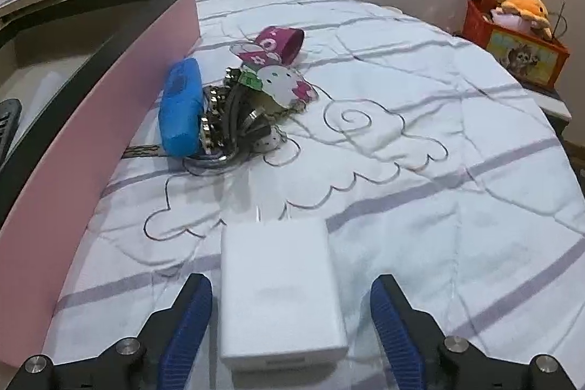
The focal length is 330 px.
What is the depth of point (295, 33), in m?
0.216
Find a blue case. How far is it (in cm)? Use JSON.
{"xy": [182, 109], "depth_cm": 16.8}
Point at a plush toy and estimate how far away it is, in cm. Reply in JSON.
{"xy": [525, 5], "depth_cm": 67.6}
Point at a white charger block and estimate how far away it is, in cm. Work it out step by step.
Pixel: (280, 293)
Opposite edges: (219, 298), (338, 288)
Apparent size = sqrt((338 - 219)^2 + (298 - 288)^2) = 119 px
True size ≈ 3.7 cm
Distance from the camera = focal length * true size / apparent size = 330 * 3.7 / 119 = 10.3 cm
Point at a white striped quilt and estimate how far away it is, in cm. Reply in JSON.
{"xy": [431, 174], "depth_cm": 15.5}
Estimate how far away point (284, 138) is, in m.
0.175
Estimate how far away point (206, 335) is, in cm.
10.9
